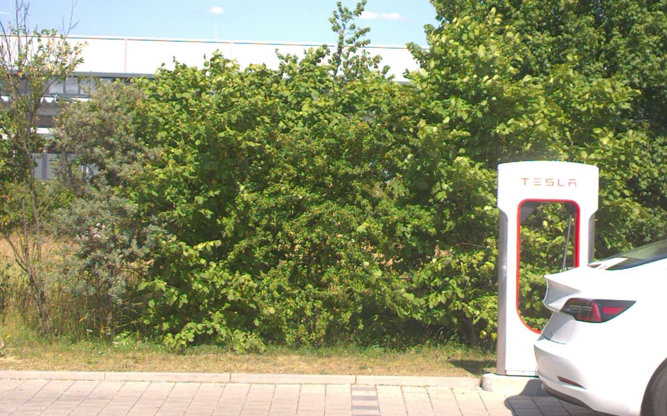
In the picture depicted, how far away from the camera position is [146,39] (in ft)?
248

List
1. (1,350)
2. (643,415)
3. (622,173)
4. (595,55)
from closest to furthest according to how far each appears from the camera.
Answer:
(643,415) < (1,350) < (622,173) < (595,55)

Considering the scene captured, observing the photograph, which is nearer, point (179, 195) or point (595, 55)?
point (179, 195)

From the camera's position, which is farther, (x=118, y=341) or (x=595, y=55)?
(x=595, y=55)

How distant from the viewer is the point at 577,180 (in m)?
12.4

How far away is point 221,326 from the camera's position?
14.7 meters

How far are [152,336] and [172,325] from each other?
304 millimetres

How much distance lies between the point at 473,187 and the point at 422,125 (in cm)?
78

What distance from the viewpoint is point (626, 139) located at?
1720cm

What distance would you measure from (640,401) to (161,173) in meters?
5.70

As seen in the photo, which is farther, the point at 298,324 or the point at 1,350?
the point at 298,324

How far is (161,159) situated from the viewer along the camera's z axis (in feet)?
49.0

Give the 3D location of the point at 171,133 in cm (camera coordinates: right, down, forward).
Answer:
(-153, -70, 1493)

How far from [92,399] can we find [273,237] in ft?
10.2

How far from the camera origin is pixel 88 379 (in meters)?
12.7

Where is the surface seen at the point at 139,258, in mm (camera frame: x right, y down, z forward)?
(-1872, 488, 15301)

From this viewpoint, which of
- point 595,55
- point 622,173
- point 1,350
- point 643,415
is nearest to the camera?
point 643,415

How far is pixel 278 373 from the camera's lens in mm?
13138

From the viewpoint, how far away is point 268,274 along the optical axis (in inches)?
602

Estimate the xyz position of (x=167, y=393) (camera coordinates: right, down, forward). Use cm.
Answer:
(-128, 142, 1219)

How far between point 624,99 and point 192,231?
4243 millimetres

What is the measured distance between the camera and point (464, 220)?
1491cm

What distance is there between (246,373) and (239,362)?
93 centimetres
